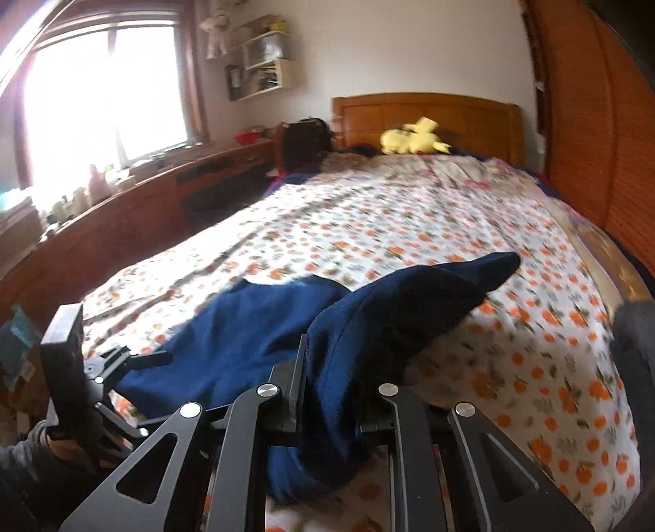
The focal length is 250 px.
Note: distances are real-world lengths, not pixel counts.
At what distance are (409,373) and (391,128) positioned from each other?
1.812 meters

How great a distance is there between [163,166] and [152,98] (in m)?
0.637

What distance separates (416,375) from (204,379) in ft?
0.866

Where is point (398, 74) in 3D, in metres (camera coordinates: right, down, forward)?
(0.538, -1.548, 1.387)

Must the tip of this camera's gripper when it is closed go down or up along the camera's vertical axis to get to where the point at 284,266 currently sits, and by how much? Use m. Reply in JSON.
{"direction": "up", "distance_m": 0.064}

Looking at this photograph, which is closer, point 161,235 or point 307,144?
point 161,235

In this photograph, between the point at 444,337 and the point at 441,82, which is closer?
the point at 444,337

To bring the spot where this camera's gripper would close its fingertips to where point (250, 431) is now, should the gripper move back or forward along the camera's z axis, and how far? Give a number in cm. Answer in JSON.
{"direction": "back", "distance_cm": 7.2}

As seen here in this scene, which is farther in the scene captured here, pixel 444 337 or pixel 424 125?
pixel 424 125

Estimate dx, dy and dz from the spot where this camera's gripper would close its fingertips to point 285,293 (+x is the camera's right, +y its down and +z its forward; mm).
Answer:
(-72, -11, 299)

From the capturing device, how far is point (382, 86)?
149.2cm

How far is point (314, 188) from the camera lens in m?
1.140

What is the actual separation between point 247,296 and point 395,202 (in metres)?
0.639

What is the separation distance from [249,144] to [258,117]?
1.956ft

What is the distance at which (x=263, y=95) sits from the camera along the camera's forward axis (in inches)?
70.81

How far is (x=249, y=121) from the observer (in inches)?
79.67

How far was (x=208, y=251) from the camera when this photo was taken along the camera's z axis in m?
0.682

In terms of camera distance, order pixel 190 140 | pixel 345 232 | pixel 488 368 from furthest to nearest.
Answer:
pixel 190 140, pixel 345 232, pixel 488 368

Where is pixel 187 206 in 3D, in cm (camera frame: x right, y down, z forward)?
(-81.3, -41.9, 125.9)

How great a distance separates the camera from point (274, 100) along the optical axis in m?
1.862

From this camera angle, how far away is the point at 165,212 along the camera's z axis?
1.119 metres

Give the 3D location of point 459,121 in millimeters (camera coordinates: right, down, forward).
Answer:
(941, -1115, 1345)

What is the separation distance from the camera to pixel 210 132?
1678 mm

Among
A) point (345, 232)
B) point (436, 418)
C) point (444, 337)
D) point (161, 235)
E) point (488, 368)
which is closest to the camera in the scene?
point (436, 418)

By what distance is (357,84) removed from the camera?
1556 millimetres

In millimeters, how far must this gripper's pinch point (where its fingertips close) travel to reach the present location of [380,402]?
56

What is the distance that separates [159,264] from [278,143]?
932mm
